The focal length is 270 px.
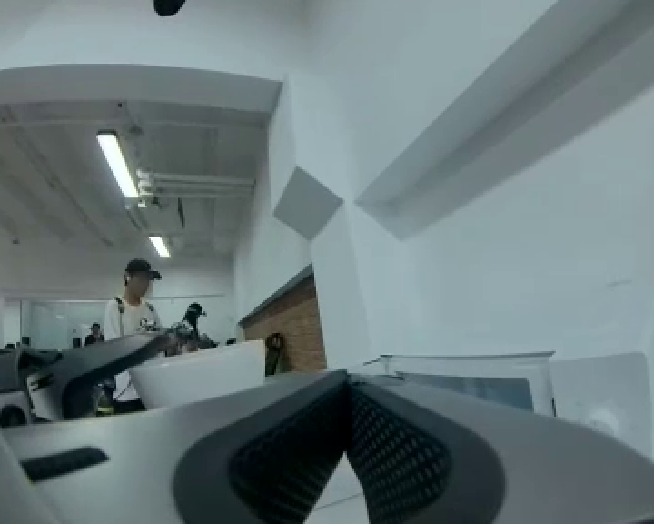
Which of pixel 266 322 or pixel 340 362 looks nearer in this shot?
pixel 340 362

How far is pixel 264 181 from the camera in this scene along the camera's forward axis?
2444 mm

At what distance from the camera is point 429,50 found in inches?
19.63

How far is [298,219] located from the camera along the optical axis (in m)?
1.107

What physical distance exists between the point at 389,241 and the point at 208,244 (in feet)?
15.906

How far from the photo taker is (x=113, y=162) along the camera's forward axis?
2.259m

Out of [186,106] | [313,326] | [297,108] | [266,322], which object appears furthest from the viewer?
[266,322]

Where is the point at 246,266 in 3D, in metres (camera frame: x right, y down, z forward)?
(-1.066, 0.066, 3.576)

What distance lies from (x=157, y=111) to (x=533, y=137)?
277.4 centimetres

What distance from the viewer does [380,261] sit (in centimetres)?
84.3

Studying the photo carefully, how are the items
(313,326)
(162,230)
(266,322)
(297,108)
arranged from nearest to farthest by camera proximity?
1. (297,108)
2. (313,326)
3. (266,322)
4. (162,230)

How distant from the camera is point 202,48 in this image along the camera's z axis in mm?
942

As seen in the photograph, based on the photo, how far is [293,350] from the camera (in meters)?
2.193

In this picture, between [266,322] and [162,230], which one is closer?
[266,322]

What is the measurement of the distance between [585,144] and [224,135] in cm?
285.0

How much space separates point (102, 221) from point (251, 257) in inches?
121.48

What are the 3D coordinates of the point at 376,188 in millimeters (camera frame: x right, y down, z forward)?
(150, -222, 798)

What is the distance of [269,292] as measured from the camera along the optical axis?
229.6 centimetres

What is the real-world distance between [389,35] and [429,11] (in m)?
0.168

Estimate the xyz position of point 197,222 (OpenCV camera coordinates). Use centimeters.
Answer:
(-206.7, -59.6, 414.5)

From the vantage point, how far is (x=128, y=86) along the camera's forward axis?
2.997 feet

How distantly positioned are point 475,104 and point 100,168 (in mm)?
3962

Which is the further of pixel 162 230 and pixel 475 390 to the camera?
pixel 162 230
